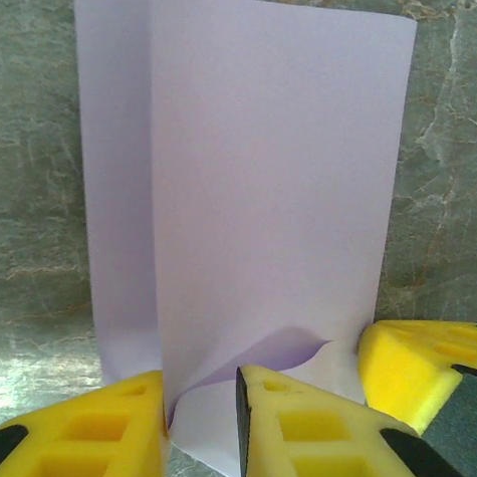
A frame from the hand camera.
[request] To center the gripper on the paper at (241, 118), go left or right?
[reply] The paper at (241, 118)? right.
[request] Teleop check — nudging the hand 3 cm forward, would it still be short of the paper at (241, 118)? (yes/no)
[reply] yes
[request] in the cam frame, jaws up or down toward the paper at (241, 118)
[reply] Go up.
